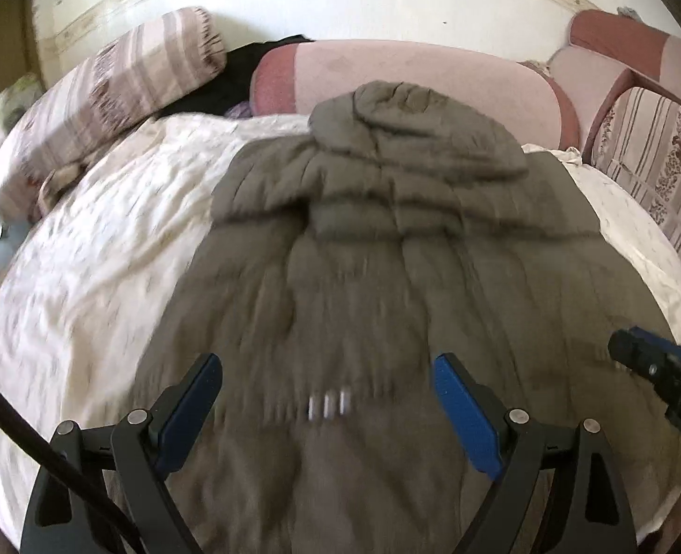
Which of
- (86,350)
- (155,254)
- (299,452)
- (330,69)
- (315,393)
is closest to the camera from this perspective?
(299,452)

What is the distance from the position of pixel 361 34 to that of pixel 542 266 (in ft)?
2.462

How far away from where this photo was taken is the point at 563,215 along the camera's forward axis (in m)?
0.266

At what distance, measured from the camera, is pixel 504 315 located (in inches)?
7.70

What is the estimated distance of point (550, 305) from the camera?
197 mm

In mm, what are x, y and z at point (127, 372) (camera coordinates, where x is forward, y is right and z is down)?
(180, -173, 79)

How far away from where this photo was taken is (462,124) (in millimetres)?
302

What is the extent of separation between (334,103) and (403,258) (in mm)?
252

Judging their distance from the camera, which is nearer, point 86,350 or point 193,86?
point 86,350

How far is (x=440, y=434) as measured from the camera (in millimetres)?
137

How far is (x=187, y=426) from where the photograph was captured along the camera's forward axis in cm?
7.0

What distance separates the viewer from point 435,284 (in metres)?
0.219

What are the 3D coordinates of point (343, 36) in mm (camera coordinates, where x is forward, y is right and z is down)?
(584, 16, -654)

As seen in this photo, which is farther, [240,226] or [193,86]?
[193,86]

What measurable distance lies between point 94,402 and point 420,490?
24.2cm

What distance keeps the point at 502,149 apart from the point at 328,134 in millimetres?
211

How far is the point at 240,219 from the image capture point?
0.868ft

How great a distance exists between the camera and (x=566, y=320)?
185 millimetres

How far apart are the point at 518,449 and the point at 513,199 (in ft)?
0.871

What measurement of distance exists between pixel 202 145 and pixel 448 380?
0.557 m

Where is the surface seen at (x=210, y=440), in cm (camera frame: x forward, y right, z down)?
(13.2, -7.3, 9.3)

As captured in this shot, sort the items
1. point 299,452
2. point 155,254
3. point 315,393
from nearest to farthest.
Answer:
point 299,452
point 315,393
point 155,254

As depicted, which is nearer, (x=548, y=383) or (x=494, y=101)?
(x=548, y=383)
